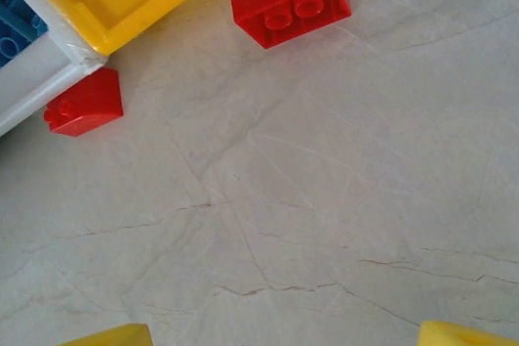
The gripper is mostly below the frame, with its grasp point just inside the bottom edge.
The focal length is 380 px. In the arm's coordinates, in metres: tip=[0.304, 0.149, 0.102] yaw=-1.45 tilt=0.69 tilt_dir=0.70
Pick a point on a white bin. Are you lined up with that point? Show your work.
White bin: at (28, 89)
Spot straight below the gripper: (364, 292)
Offset right in the picture ≈ -0.192 m
Offset up in the picture ≈ 0.117 m
Picture right, in the arm's axes = (cos(yaw), sin(yaw)) = (cos(-1.45), sin(-1.45)) = (0.121, -0.993)
Picture up, in the arm's axes = (-sin(yaw), cos(yaw)) = (0.993, 0.121)
Move = offset right × picture right + offset up × picture up = -0.192 × (0.121, -0.993) + 0.117 × (0.993, 0.121) = (0.093, 0.205) m
New position = tip + move = (0.304, 0.149) + (0.093, 0.205) = (0.397, 0.354) m
Length of the move = √(0.093² + 0.205²) = 0.225 m
Lined up (within 0.02 m)? 0.225 ≥ 0.02, so no
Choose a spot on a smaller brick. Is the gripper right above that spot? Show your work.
Smaller brick: at (85, 103)
Spot straight below the gripper: (364, 292)
Offset right in the picture ≈ -0.164 m
Offset up in the picture ≈ 0.109 m
Picture right, in the arm's axes = (cos(yaw), sin(yaw)) = (cos(-1.45), sin(-1.45)) = (0.121, -0.993)
Picture up, in the arm's axes = (-sin(yaw), cos(yaw)) = (0.993, 0.121)
Move = offset right × picture right + offset up × picture up = -0.164 × (0.121, -0.993) + 0.109 × (0.993, 0.121) = (0.088, 0.176) m
New position = tip + move = (0.304, 0.149) + (0.088, 0.176) = (0.392, 0.325) m
Length of the move = √(0.088² + 0.176²) = 0.197 m
Lined up (within 0.02 m)? 0.197 ≥ 0.02, so no
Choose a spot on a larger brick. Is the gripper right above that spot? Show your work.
Larger brick: at (290, 3)
Spot straight below the gripper: (364, 292)
Offset right in the picture ≈ -0.024 m
Offset up in the picture ≈ 0.133 m
Picture right, in the arm's axes = (cos(yaw), sin(yaw)) = (cos(-1.45), sin(-1.45)) = (0.121, -0.993)
Picture up, in the arm's axes = (-sin(yaw), cos(yaw)) = (0.993, 0.121)
Move = offset right × picture right + offset up × picture up = -0.024 × (0.121, -0.993) + 0.133 × (0.993, 0.121) = (0.129, 0.040) m
New position = tip + move = (0.304, 0.149) + (0.129, 0.040) = (0.433, 0.189) m
Length of the move = √(0.129² + 0.040²) = 0.135 m
Lined up (within 0.02 m)? 0.135 ≥ 0.02, so no
